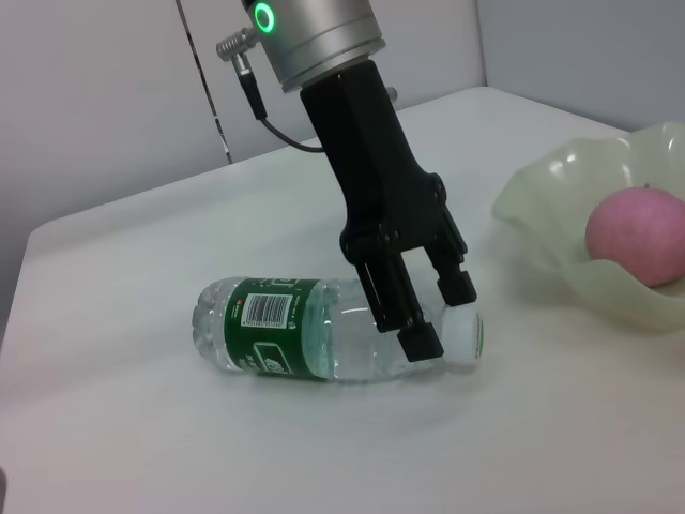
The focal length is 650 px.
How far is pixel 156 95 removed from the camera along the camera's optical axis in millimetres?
793

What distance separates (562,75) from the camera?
71.2 cm

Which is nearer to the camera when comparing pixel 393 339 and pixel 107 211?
pixel 393 339

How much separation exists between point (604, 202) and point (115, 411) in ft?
1.112

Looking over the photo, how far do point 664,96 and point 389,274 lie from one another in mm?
414

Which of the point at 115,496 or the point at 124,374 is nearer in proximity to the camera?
the point at 115,496

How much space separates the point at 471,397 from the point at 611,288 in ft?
0.321

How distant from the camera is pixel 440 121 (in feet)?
2.568

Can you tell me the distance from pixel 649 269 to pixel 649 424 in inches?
4.13

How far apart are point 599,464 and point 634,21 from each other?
438 millimetres

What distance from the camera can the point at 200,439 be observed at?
0.380 meters

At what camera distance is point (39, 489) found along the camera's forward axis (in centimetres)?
37.2

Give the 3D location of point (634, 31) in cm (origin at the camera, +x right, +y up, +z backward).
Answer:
(25.7, 20.5, -59.1)

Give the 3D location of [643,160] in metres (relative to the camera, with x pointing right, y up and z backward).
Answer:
(0.220, 0.074, -0.490)

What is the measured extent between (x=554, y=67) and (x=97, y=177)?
1.823ft

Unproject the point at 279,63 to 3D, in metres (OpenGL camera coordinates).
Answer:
(-0.032, 0.088, -0.295)

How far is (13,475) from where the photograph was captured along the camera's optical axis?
0.387 meters

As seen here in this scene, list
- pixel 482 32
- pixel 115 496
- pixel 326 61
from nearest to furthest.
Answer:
pixel 326 61
pixel 115 496
pixel 482 32

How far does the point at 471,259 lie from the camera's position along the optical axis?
1.614ft

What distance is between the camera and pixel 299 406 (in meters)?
0.387

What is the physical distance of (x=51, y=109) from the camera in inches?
29.91

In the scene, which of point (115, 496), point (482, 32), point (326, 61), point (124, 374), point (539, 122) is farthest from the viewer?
point (482, 32)

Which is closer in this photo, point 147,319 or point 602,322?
point 602,322
